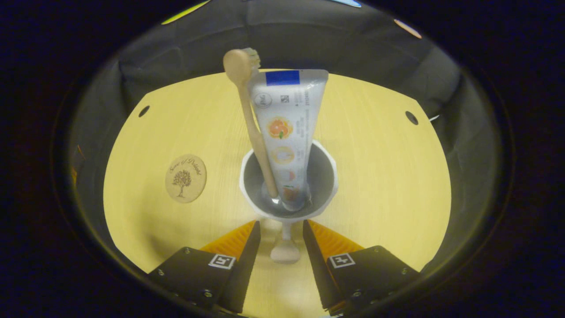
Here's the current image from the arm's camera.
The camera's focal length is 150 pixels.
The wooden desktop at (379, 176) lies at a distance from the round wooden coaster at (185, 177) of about 32.9 cm.
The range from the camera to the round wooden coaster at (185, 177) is 19.4 cm.
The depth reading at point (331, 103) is 27.0 cm.
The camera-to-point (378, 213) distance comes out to 18.4 cm.
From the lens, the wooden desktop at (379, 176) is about 20.7 cm away.
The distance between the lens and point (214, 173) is 20.4 cm.
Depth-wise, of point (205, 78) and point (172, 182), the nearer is point (172, 182).
